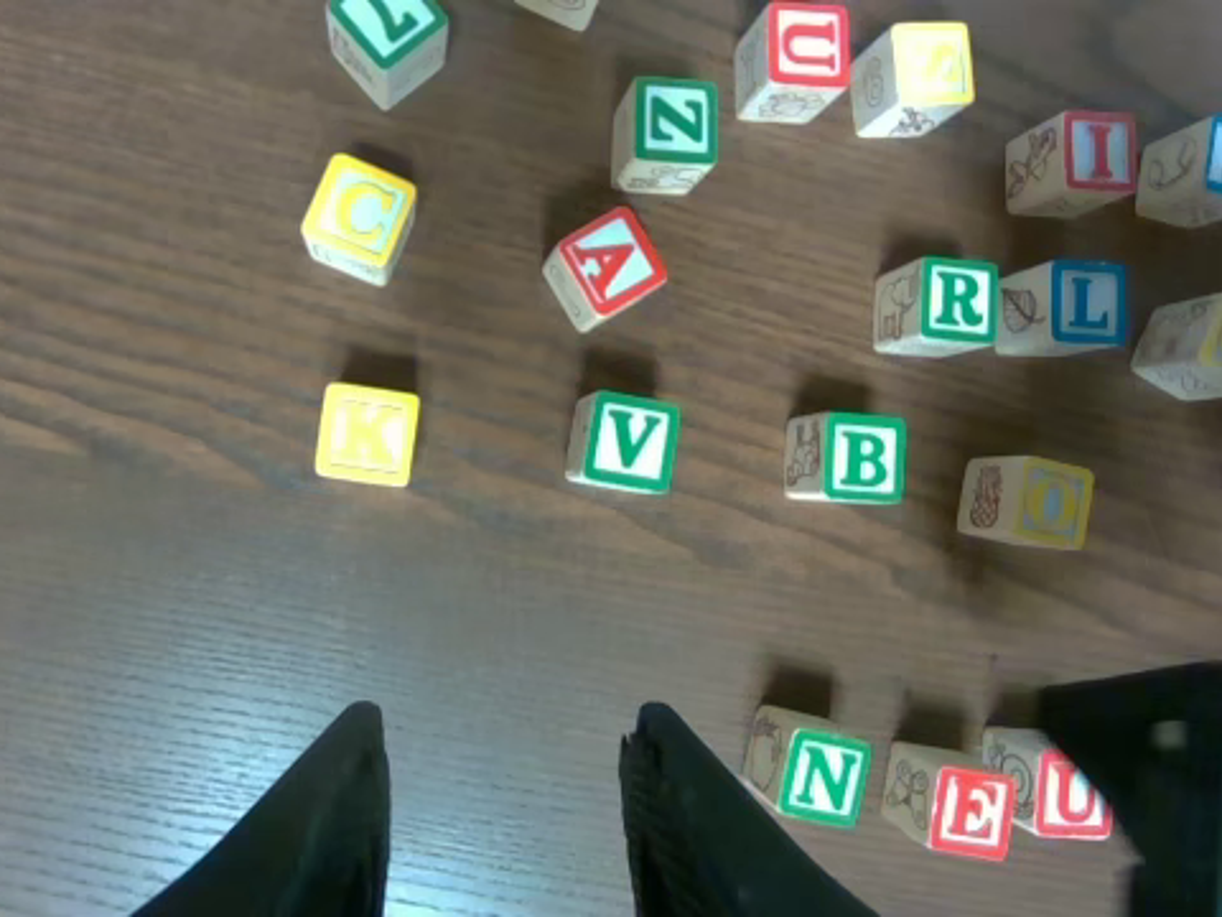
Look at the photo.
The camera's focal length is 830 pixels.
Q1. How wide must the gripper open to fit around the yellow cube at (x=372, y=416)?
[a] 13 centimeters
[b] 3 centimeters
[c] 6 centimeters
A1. b

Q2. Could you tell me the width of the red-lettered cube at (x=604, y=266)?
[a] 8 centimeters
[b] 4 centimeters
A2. b

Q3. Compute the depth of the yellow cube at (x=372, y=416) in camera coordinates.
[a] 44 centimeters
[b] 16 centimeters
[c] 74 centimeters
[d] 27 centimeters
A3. d

